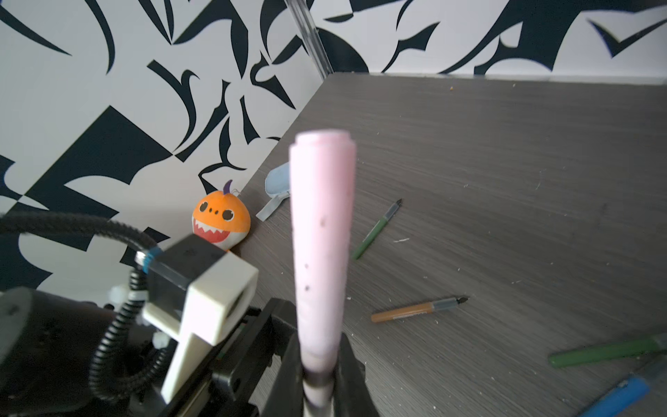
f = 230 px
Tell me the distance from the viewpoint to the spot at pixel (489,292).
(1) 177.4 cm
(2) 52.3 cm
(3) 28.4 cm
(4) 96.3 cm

3

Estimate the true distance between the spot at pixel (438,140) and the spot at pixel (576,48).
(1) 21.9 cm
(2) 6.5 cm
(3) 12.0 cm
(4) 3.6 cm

1

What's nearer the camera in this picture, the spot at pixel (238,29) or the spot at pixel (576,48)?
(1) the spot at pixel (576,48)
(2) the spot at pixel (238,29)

1

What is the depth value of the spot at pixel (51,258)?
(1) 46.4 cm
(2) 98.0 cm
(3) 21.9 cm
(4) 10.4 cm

1

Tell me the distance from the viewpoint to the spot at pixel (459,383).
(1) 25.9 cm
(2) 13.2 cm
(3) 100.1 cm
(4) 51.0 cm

1

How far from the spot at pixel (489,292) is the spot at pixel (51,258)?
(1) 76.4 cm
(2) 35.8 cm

1

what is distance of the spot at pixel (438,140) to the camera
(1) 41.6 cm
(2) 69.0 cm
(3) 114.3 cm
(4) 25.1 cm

1

